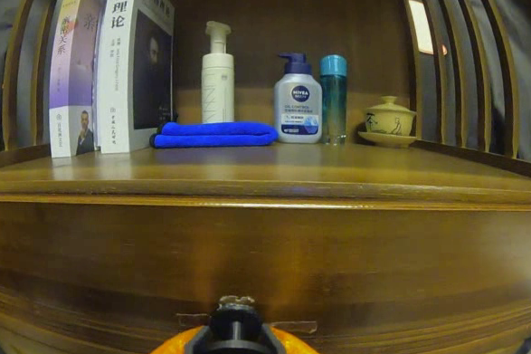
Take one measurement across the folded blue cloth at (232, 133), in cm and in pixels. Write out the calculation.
Physical span ≈ 13.4 cm
Edges: (154, 136), (276, 132)
Span in pixels = √((276 - 154)² + (136 - 132)²) = 122 px
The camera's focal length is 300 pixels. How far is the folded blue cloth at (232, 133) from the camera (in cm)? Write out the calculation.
Depth = focal length × physical span / span in pixels = 300 × 13.4 / 122 = 33.0 cm
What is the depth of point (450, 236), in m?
0.127
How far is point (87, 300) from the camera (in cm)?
15.8
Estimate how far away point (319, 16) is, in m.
0.377
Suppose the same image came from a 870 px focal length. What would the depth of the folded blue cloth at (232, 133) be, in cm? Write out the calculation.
Depth = focal length × physical span / span in pixels = 870 × 13.4 / 122 = 95.6 cm
